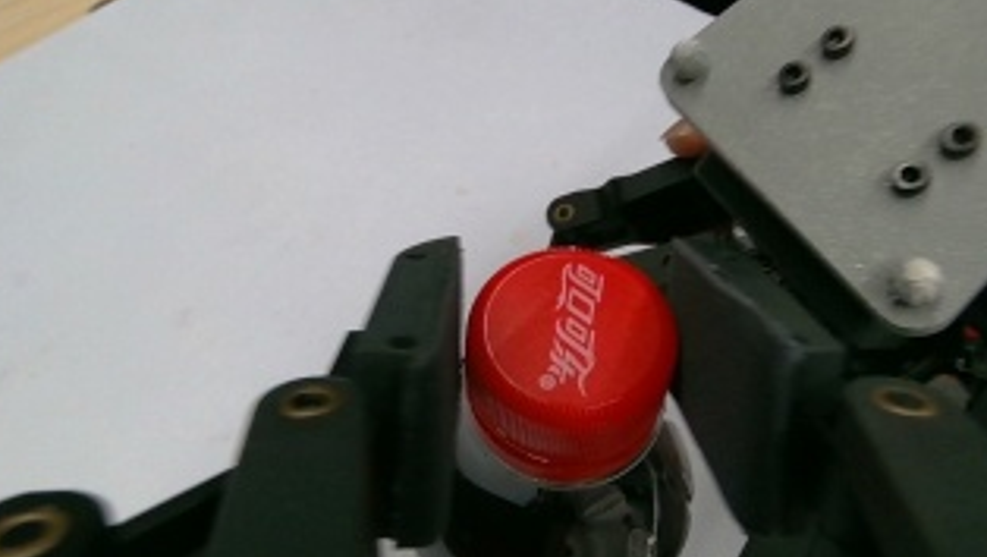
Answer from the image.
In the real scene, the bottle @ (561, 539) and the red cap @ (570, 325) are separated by 5.2 cm, point to point.
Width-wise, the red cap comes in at 2.8 cm.
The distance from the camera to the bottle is 12.6 cm.
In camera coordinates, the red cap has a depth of 9.4 cm.
